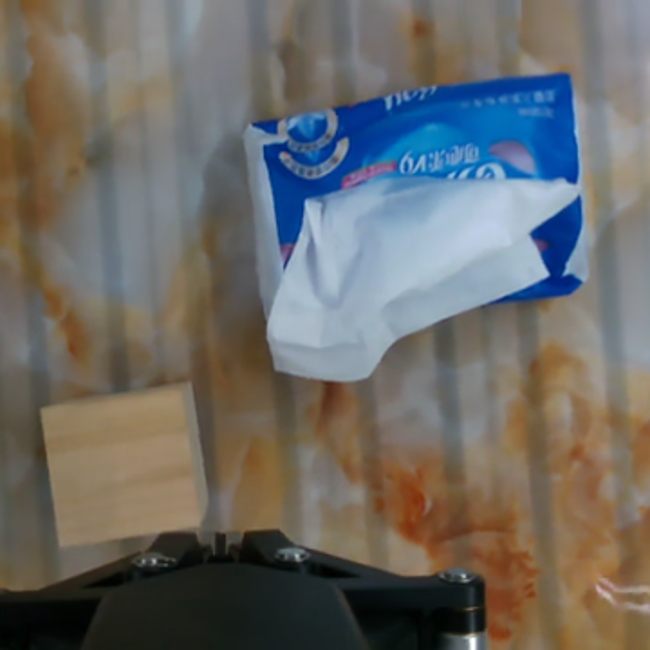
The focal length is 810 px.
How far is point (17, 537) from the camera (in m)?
0.402
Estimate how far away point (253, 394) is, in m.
0.401
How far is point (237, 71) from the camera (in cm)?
40.2
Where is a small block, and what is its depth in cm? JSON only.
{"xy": [121, 439], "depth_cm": 34.4}
